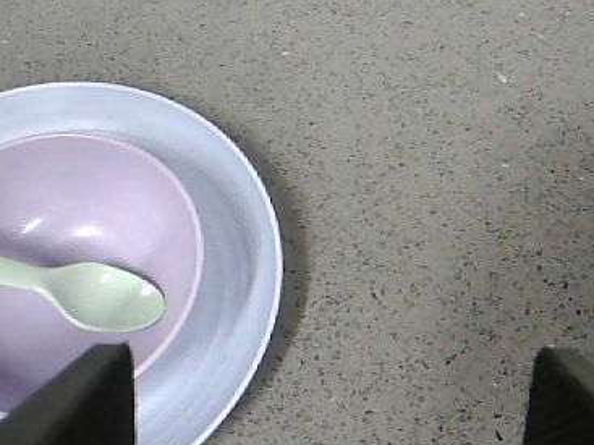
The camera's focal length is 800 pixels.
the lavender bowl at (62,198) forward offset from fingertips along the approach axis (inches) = 10.8
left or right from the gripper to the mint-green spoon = left
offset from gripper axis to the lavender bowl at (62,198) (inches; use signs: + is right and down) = (-5.2, 2.8)
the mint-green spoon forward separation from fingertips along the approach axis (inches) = 9.3
